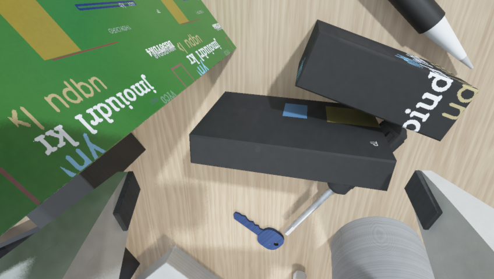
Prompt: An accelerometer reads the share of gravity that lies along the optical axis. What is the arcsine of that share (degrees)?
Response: 61 deg

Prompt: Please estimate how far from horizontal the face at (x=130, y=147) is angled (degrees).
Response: 90 deg

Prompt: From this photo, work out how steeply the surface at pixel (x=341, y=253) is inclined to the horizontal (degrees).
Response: 89 deg

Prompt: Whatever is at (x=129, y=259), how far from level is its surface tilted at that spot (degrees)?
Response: 90 deg

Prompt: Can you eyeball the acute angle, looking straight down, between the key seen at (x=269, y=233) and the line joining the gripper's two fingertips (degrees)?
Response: 37 deg

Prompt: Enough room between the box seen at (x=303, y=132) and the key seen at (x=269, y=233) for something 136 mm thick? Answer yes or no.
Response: no

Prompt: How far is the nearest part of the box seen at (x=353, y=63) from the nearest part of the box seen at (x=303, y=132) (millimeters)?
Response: 9 mm

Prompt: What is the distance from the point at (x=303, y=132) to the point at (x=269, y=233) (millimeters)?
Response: 126 mm

